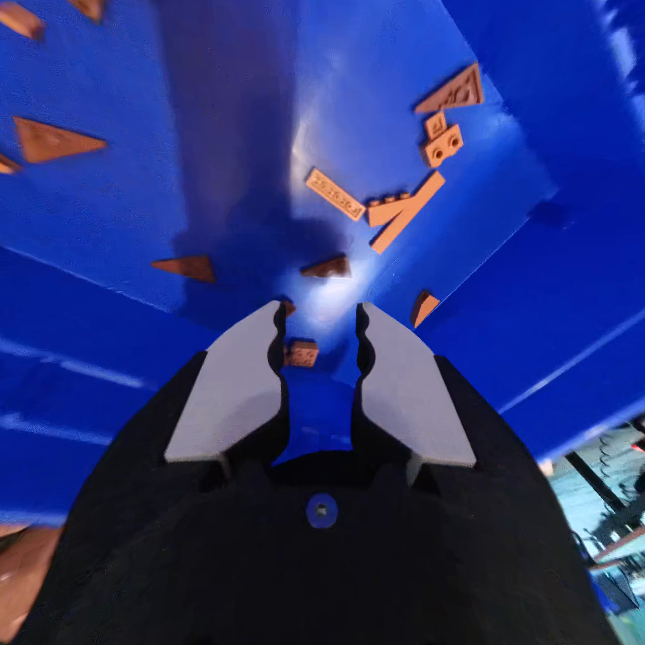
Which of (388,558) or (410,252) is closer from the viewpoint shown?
(388,558)

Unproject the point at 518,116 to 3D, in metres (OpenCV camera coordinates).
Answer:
(0.092, -0.096, 0.127)

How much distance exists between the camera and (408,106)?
4.74 inches

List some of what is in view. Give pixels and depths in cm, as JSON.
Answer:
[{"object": "blue bin", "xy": [104, 314], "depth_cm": 13.4}, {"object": "long wedge", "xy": [404, 213], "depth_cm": 14.3}, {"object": "small tan plate", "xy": [303, 353], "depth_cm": 18.2}]

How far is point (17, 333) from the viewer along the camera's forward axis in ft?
0.349

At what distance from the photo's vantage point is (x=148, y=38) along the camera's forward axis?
0.096 metres

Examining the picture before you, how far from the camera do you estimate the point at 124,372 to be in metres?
0.121

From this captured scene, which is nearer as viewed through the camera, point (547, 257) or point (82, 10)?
point (82, 10)

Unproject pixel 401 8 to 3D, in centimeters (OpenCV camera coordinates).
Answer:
(3.0, -11.9, 10.2)

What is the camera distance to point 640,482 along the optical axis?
5.240 ft

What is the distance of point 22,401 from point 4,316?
39 millimetres

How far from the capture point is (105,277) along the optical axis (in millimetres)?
141

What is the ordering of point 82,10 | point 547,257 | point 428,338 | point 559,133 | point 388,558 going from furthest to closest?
1. point 428,338
2. point 547,257
3. point 559,133
4. point 82,10
5. point 388,558

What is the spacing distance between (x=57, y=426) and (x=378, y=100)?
179 millimetres

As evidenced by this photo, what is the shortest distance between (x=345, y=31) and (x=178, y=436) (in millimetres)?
151

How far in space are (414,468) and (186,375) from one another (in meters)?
0.069

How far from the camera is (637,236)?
0.393ft

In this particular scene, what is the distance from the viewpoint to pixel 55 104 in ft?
0.332
